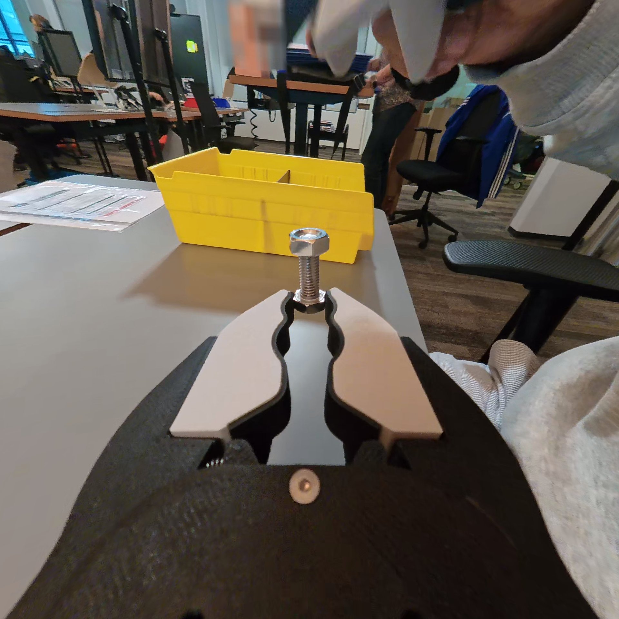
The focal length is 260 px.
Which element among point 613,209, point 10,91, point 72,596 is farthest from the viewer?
point 10,91

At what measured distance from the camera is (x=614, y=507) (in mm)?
156

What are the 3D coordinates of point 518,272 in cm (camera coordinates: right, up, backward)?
(26.6, 4.7, -33.0)

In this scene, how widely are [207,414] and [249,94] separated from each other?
1.936 meters

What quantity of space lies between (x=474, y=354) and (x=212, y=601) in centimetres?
149.9

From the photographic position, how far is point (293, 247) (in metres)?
0.111

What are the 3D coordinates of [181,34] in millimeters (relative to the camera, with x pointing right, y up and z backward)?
(-2178, 4695, -4436)

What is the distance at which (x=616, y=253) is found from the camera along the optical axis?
6.818 ft

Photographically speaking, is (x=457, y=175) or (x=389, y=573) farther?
(x=457, y=175)

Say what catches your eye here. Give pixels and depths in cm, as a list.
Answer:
- table (83, 301): 27.6 cm

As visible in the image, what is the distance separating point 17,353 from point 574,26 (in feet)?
1.524

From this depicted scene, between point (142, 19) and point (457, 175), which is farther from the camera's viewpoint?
point (457, 175)

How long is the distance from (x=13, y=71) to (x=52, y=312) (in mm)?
4106

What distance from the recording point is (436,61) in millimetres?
159

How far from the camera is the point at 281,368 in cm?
8.1

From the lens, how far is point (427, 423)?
65mm

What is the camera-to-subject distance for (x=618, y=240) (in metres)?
2.106

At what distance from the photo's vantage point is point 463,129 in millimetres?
2029
